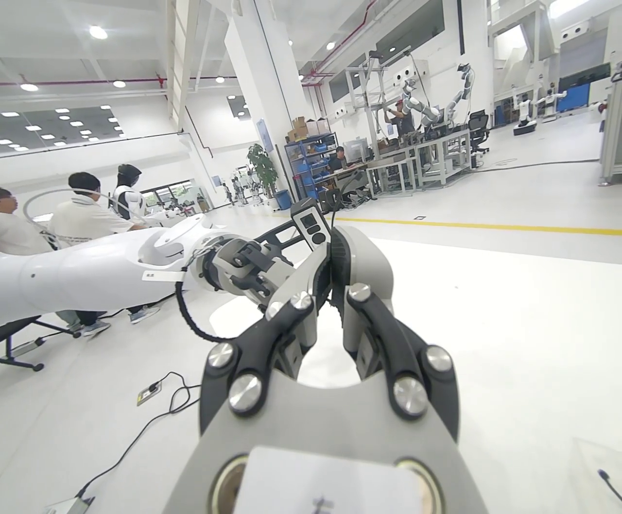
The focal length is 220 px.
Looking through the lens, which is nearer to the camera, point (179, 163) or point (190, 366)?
point (190, 366)

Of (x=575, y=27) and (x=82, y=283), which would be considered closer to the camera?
(x=82, y=283)

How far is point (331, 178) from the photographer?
14.367ft

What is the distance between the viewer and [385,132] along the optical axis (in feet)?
14.702

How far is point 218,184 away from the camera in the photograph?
6920 millimetres

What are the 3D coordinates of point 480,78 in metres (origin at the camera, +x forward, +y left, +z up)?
(5.154, -3.583, 3.838)

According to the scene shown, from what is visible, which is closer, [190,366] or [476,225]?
[190,366]

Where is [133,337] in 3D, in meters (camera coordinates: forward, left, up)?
(2.023, 1.832, -0.902)

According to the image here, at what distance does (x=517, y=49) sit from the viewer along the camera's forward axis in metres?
4.684

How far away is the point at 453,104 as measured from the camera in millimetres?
3728

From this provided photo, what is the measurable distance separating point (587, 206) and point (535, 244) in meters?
0.823

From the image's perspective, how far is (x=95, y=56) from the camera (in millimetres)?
4803

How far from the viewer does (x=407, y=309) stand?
44.0cm

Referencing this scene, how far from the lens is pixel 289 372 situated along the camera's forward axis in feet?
0.258

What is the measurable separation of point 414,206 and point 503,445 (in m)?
3.330

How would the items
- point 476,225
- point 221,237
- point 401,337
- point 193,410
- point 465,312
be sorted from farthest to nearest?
point 476,225, point 193,410, point 465,312, point 221,237, point 401,337

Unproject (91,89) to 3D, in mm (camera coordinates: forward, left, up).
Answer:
(5376, 5951, 3759)

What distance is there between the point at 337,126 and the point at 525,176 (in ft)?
15.329

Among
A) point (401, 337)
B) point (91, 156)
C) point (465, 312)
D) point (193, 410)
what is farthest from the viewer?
point (91, 156)

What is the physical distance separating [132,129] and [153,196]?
1933mm

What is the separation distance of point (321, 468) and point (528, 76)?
24.371 ft

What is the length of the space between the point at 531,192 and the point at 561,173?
728mm

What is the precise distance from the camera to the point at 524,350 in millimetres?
307
